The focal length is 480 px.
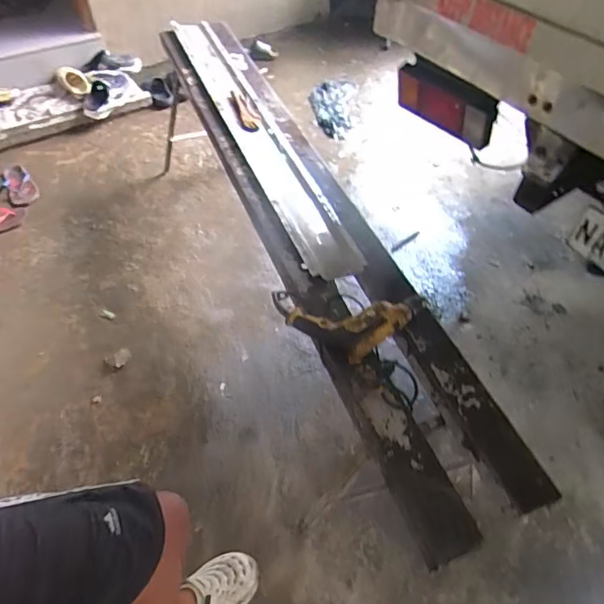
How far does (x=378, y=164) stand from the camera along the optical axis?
7.592 feet

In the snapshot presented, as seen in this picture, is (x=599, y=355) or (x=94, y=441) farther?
(x=599, y=355)

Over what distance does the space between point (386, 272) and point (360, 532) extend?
690mm

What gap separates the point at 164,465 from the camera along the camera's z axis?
1.360 m

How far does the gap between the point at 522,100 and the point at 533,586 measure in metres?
1.217

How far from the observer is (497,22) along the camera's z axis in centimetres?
109.5

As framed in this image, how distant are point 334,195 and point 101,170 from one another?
1267 mm

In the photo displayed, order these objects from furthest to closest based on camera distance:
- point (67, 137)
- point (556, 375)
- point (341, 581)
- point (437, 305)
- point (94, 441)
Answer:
point (67, 137), point (437, 305), point (556, 375), point (94, 441), point (341, 581)

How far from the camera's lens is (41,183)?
6.512 feet

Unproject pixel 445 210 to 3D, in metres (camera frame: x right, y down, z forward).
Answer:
(0.644, -0.409, 2.144)

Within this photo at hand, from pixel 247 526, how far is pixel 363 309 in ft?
2.225

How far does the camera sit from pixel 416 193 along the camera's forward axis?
218.7 centimetres

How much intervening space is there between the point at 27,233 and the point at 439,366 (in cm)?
163.1

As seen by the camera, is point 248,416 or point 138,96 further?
point 138,96

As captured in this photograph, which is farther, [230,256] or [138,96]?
[138,96]

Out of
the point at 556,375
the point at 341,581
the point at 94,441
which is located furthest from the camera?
the point at 556,375

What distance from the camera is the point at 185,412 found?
142.2cm

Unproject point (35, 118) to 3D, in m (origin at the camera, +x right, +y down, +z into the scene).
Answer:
(-1.193, -0.820, 2.138)

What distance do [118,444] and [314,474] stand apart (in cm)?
57.6

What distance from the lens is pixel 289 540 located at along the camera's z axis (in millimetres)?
1231

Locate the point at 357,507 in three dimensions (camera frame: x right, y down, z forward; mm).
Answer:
(151, 560, 1297)

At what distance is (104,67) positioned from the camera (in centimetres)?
235.8

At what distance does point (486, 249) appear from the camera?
198.8cm
